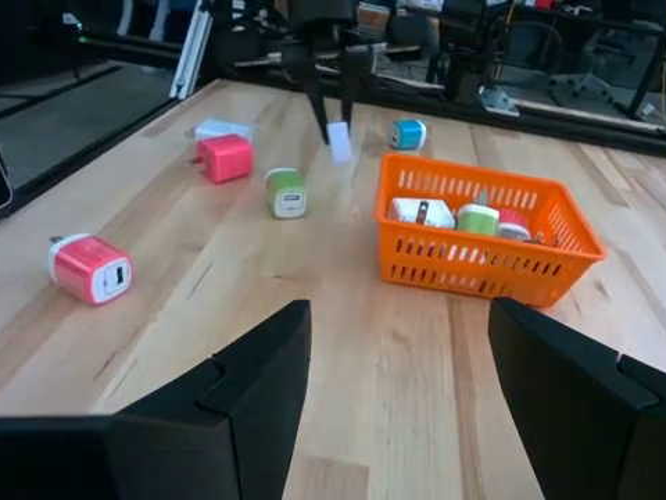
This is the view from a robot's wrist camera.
Input: Are my finger tips less than 10 inches off from the orange basket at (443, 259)? (yes/no)
Output: yes
Input: Sideways adjustment for the pink charger at (224, 152)?
Output: left by 5.4 inches
Input: Would the pink charger at (224, 152) remain out ahead of the end effector after it moves 6 inches forward? (yes/no)
Output: yes
